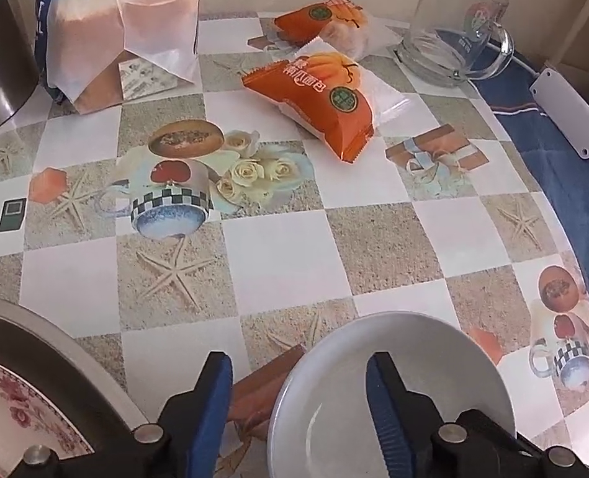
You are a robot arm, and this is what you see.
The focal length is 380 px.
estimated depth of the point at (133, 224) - 22 cm
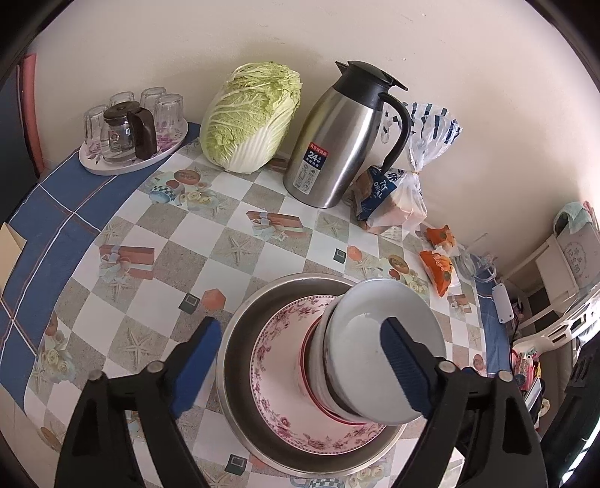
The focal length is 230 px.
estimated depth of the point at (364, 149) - 34 cm
